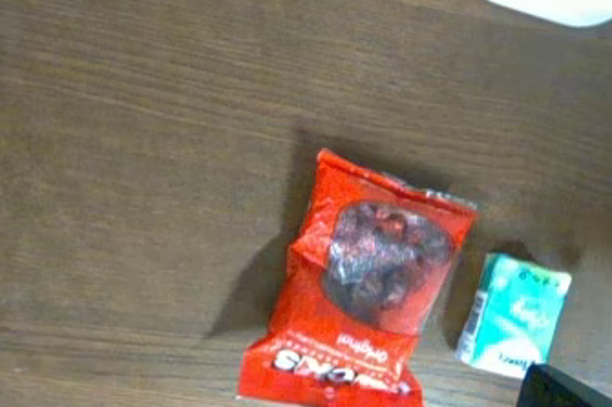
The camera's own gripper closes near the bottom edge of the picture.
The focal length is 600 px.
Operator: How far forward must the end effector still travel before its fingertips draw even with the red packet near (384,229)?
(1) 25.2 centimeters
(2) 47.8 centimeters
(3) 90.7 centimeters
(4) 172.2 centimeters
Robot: (1)
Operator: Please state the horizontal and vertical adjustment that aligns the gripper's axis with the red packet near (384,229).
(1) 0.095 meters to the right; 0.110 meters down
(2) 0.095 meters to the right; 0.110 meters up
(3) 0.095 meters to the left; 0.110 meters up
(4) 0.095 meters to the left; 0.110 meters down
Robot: (1)
